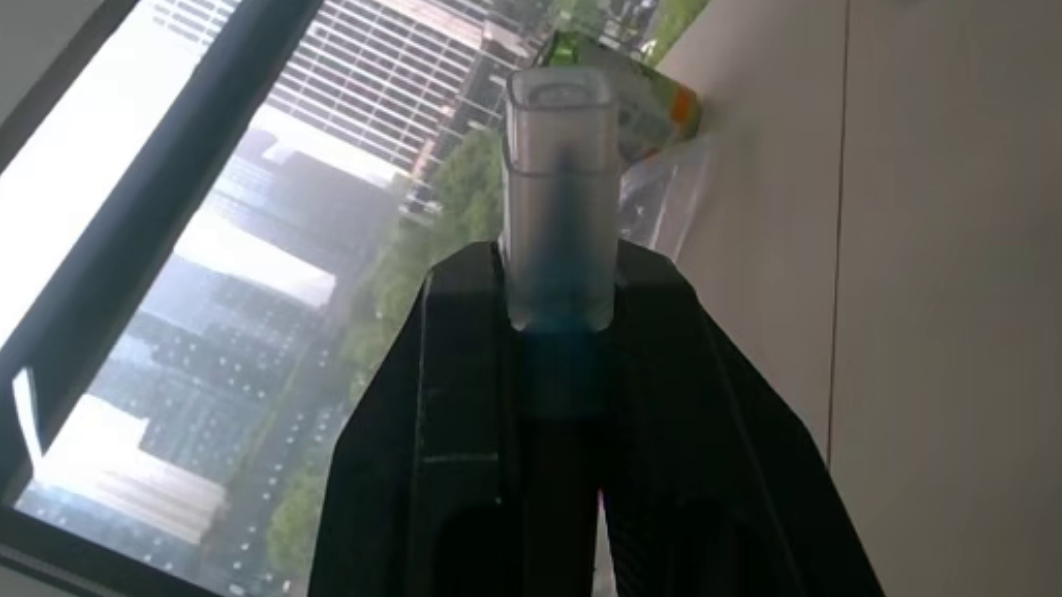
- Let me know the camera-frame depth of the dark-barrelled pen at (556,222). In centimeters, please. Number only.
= 7.4
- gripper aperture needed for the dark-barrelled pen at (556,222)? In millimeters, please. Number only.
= 11
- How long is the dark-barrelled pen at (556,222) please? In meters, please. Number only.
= 0.025
